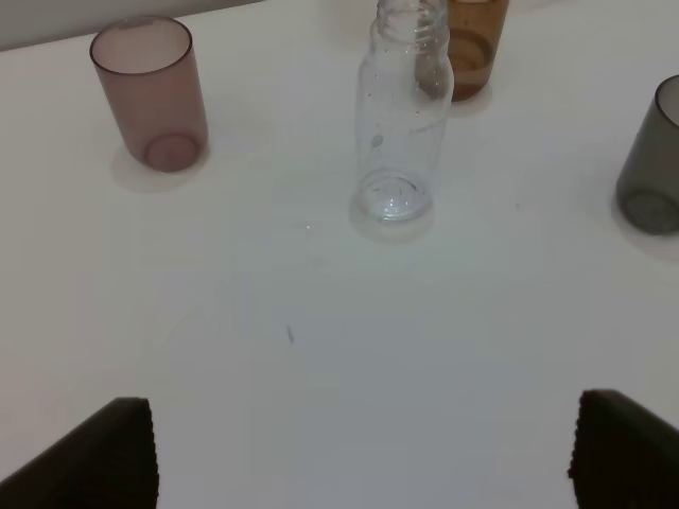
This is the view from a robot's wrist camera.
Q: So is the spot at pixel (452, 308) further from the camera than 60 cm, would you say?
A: No.
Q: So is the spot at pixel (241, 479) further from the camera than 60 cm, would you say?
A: No.
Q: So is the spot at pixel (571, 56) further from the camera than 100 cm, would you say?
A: No.
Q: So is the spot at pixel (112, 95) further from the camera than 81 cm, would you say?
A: No.
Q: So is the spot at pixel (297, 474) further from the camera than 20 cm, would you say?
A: Yes.
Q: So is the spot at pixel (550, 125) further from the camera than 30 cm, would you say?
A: Yes.
